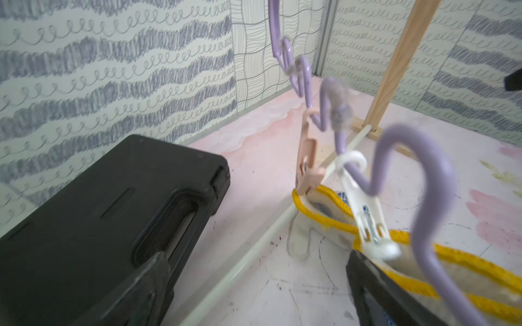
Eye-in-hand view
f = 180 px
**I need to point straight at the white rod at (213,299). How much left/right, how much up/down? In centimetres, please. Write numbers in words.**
Five centimetres left, then fourteen centimetres down.

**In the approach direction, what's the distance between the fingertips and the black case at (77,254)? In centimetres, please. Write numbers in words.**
Six centimetres.

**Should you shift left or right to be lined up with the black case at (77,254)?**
Left.

